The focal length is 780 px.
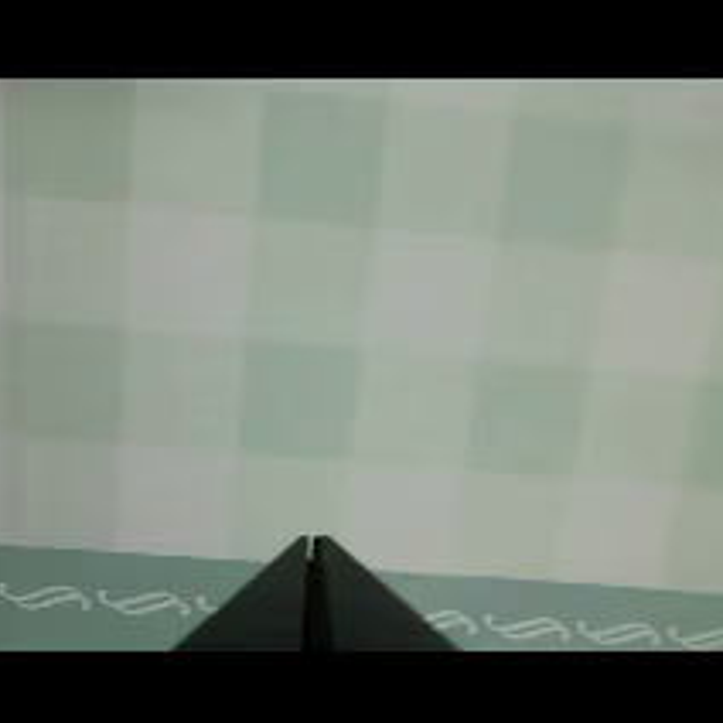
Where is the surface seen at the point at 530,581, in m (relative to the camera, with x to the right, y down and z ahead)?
(0.066, 0.086, 0.308)

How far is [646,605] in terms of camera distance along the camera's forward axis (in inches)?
12.45

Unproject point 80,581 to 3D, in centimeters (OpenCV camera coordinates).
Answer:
(-10.6, 8.3, 28.3)

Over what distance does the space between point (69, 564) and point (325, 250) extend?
15.0 centimetres

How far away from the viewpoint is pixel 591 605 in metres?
0.313

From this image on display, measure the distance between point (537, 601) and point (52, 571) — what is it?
0.616 feet

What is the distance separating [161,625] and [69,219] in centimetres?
15.4

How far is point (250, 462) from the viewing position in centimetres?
28.3

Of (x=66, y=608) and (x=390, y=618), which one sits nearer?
(x=390, y=618)

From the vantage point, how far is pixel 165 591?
28.9cm

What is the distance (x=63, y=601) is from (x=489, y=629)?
0.166m

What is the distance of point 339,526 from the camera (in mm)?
293

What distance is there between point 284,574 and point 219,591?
0.140m

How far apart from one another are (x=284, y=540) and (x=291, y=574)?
13.0 centimetres

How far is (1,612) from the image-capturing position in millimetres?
281

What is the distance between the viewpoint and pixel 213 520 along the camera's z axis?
0.285 meters

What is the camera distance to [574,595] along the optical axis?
311mm

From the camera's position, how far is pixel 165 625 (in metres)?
0.291

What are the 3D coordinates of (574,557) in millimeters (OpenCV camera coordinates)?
(83, 77, 309)
